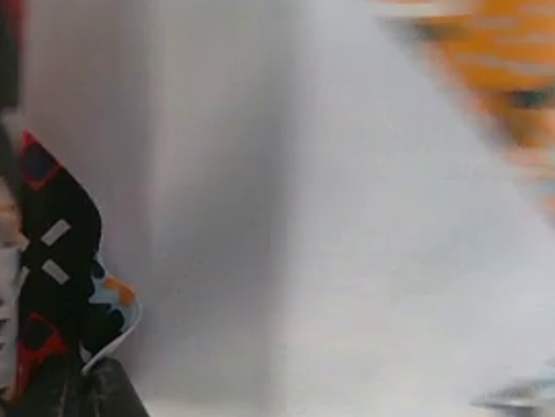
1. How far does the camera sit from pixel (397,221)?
Roughly 13.2 centimetres
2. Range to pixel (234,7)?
Roughly 12.1 centimetres
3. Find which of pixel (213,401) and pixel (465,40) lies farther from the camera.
Pixel (213,401)
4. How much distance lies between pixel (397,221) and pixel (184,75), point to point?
Roughly 3.6 centimetres
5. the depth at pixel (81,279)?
Roughly 13.5 centimetres
